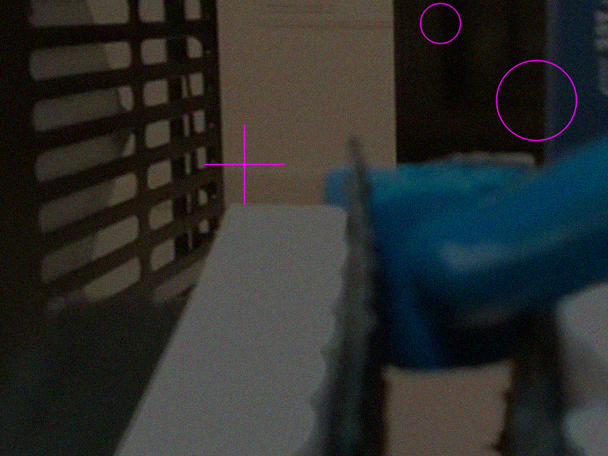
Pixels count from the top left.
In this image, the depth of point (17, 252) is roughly 39 cm.
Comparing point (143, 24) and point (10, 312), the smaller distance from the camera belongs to point (10, 312).
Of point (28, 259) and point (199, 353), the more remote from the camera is point (28, 259).
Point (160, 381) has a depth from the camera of 9 cm.
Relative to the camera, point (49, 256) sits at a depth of 41 cm.
